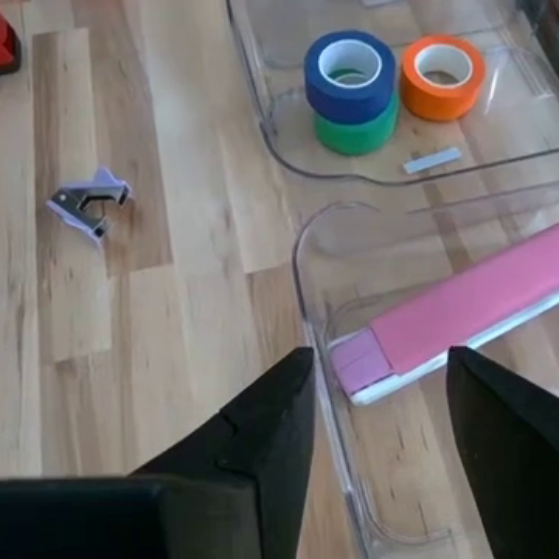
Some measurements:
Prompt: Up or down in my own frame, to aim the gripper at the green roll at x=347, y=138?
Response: up

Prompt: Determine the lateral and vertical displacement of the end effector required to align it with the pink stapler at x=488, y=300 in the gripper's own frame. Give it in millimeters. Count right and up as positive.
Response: +63, -42

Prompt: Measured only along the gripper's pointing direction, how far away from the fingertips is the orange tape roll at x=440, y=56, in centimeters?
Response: 32

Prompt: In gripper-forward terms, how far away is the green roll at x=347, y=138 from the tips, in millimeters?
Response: 272

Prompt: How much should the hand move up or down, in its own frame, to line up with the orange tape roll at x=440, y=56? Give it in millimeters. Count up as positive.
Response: +81

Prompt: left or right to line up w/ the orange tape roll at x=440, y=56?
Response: right

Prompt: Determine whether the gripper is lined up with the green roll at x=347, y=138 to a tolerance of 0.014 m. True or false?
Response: false

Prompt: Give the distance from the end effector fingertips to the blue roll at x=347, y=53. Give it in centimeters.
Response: 29

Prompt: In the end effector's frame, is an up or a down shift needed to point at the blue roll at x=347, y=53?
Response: up

